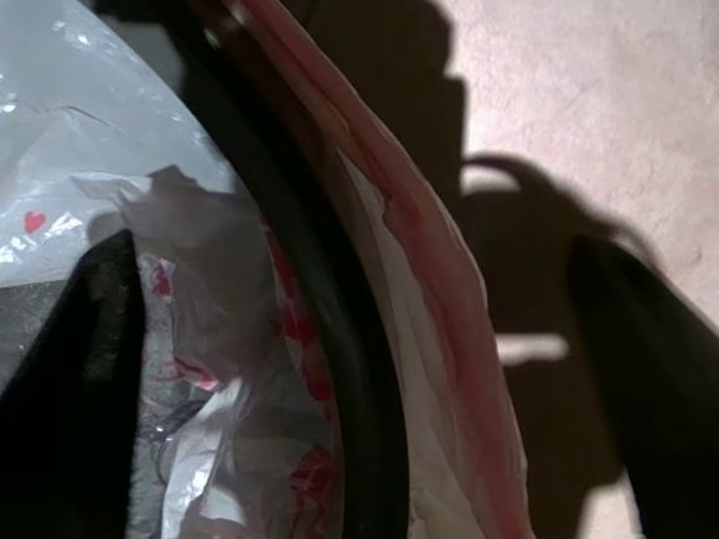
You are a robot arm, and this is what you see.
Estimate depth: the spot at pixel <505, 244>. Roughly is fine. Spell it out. forty-two centimetres
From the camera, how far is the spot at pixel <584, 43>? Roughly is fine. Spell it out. forty centimetres
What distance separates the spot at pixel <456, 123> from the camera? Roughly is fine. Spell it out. forty-one centimetres
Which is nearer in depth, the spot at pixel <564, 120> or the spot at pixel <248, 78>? the spot at pixel <248, 78>
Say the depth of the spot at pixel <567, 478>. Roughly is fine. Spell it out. forty-six centimetres
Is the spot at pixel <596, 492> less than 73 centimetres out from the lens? yes
